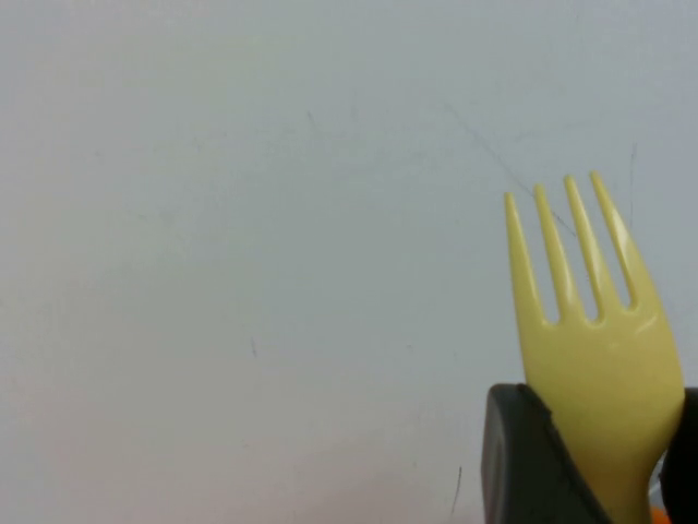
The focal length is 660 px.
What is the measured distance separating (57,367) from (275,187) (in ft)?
0.35

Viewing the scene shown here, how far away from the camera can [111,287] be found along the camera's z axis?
0.24m

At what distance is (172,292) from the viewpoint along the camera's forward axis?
25.3 centimetres

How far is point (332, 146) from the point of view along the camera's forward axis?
0.920 feet

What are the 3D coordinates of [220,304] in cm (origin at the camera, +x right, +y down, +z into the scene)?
(-5.1, 1.3, 26.7)

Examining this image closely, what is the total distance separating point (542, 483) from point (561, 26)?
294 mm

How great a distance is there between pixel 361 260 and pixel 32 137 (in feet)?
0.46

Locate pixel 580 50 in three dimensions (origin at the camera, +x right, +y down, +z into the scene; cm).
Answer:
(11.8, -11.1, 33.3)

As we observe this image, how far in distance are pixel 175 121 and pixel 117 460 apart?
130 millimetres

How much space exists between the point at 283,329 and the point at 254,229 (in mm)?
44

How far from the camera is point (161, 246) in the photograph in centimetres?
24.9

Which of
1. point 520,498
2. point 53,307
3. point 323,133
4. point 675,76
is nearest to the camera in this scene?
point 520,498

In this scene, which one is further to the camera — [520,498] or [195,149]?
[195,149]

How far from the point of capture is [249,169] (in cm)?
26.3

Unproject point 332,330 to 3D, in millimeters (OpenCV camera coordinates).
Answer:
(-6, 26, 295)

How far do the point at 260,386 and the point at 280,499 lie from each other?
2.15 inches

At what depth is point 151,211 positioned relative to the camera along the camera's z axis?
24.4 cm

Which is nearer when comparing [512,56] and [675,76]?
[512,56]

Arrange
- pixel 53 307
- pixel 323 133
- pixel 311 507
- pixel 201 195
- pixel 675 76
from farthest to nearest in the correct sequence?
pixel 675 76
pixel 311 507
pixel 323 133
pixel 201 195
pixel 53 307

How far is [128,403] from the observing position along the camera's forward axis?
0.25m

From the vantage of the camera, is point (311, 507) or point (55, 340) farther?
point (311, 507)

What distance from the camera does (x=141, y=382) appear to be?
0.25 meters

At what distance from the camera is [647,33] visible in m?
0.35
